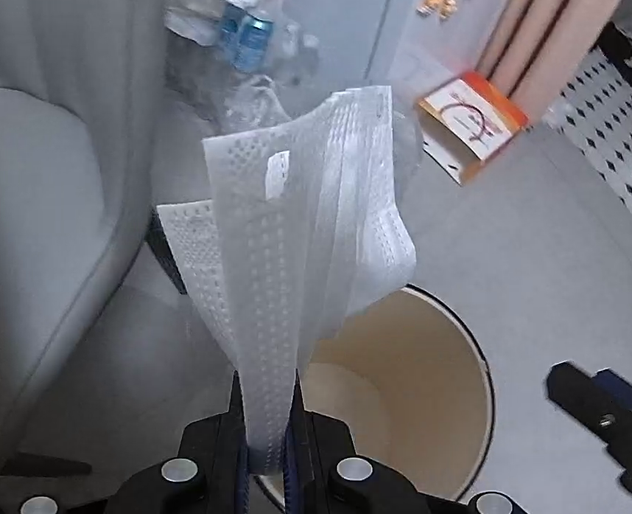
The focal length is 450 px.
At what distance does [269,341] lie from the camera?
0.080 m

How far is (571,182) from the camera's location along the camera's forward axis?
1.158 metres

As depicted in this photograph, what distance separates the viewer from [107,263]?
0.386 meters

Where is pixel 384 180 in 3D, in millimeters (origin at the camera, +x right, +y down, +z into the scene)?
(20, -22, 126)

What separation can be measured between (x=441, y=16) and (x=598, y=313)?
30.97 inches

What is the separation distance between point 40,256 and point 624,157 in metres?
1.662

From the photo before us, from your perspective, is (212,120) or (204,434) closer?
(204,434)

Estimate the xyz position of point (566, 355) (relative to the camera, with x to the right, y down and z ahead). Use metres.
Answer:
(0.583, 0.217, 0.915)

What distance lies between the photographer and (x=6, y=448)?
311 millimetres

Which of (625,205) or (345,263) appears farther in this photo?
(625,205)

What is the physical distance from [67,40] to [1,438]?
0.379 metres

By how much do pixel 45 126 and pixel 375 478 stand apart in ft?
1.665

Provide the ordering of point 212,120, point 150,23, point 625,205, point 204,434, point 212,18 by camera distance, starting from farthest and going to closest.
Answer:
point 625,205 → point 212,120 → point 212,18 → point 150,23 → point 204,434

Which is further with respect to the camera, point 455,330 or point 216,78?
point 216,78

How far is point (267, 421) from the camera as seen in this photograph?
88 mm

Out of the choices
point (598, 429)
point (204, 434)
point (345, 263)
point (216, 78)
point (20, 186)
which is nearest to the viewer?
point (204, 434)

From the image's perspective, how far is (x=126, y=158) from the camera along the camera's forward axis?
33.8 cm

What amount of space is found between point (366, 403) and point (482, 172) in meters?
0.742

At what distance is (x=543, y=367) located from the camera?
2.929 feet

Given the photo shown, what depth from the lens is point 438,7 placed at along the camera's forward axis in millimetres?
732

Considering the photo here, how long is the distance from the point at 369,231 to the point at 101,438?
0.750 m

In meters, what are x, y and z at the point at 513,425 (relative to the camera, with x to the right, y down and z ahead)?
(0.414, 0.338, 0.827)

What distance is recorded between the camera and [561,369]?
170 mm
